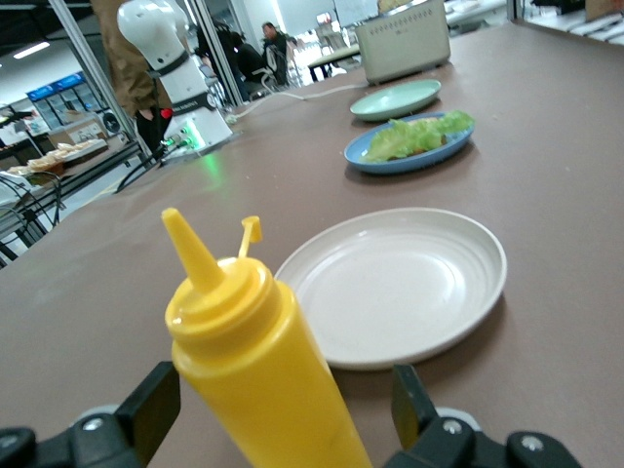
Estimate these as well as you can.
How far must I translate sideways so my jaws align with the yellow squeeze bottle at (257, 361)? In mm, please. left: 7
